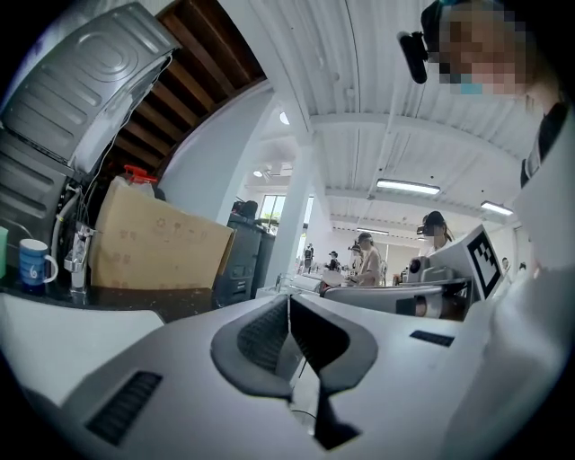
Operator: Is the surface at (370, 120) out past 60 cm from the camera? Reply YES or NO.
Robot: YES
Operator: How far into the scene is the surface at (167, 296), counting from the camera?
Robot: 34.2 cm
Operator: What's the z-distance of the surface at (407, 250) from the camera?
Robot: 321.8 cm
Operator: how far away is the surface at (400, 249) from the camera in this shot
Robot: 330.7 cm
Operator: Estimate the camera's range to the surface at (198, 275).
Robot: 51.3 cm
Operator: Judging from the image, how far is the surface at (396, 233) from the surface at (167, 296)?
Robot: 482.0 cm
